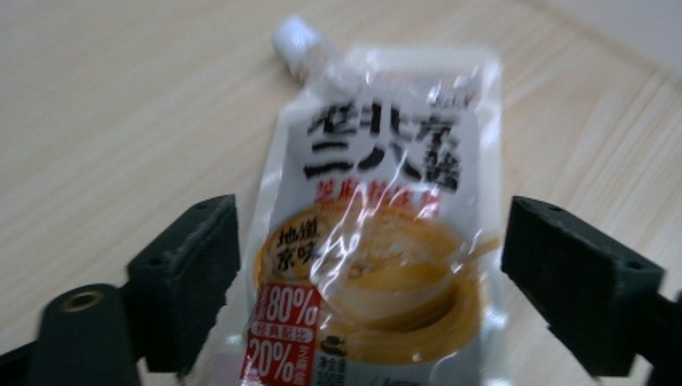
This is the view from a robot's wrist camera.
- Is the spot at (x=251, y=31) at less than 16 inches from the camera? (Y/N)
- Y
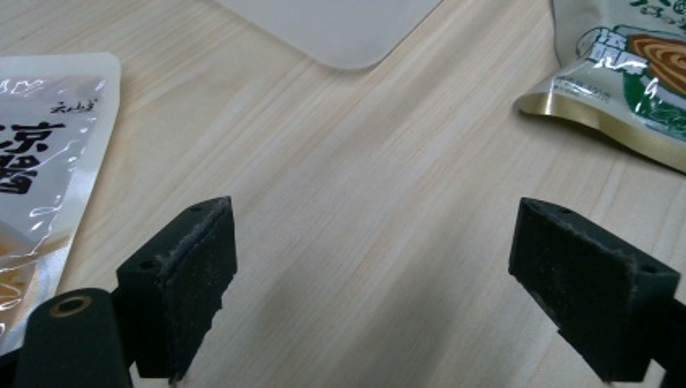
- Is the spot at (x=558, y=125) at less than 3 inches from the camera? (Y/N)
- N
